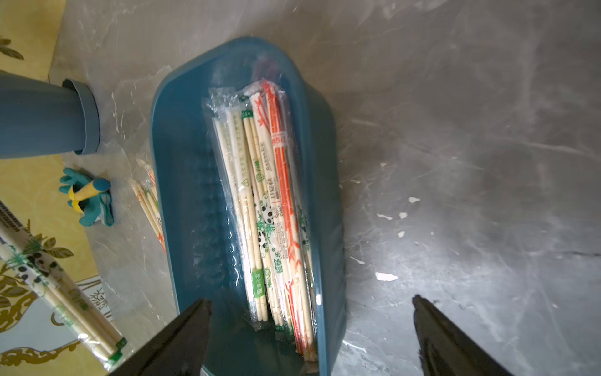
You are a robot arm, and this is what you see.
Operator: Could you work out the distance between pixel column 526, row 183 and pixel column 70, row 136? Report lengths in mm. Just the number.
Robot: 610
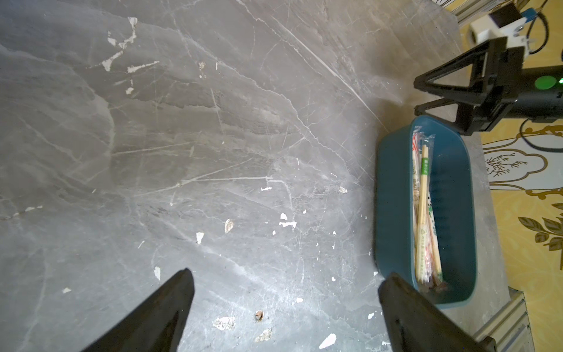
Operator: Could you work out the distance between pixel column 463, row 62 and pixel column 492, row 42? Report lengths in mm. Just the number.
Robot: 35
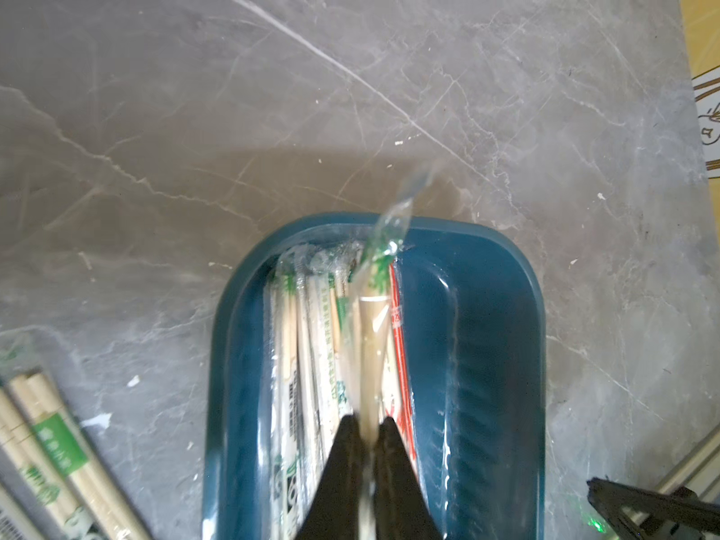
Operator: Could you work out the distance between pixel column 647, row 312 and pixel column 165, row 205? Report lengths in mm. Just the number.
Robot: 414
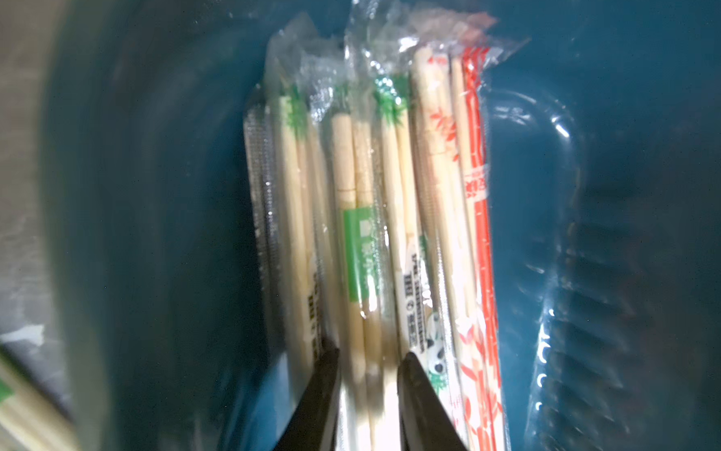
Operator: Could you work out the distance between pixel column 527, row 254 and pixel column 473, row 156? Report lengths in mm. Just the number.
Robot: 60
